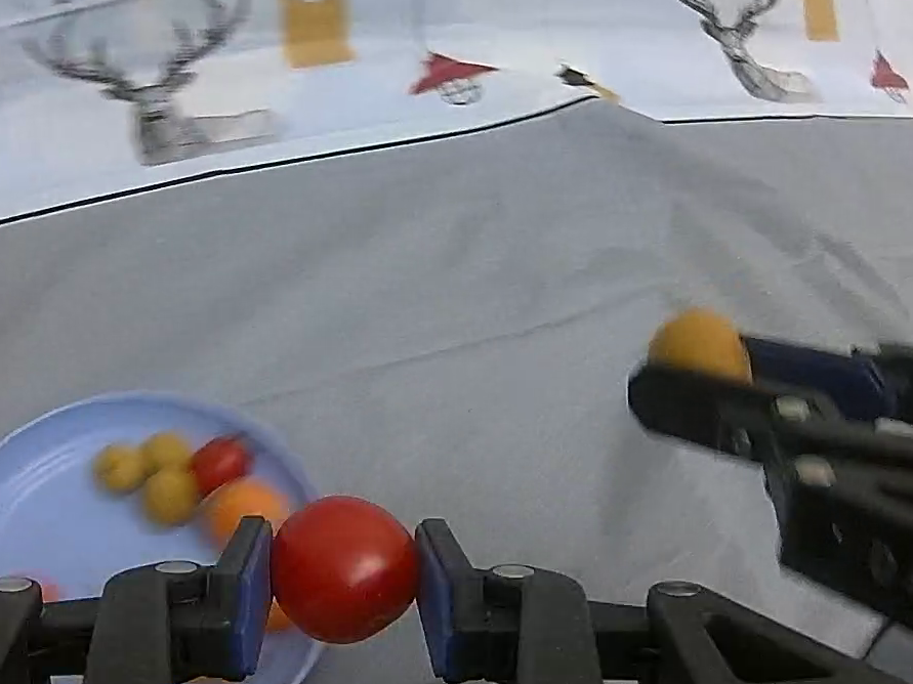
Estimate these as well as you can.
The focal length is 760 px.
Seen from the camera, of the small red tomato at pixel (344, 565) and the round pale-blue plate the further one is the round pale-blue plate.
A grasp on the small red tomato at pixel (344, 565) requires a jaw opening of about 2.6 cm.
The distance from the camera to the small round yellow-brown fruit at pixel (167, 492) is 35.5 cm.
The small round yellow-brown fruit at pixel (167, 492) lies at a distance from the small red tomato at pixel (344, 565) of about 24.3 cm.
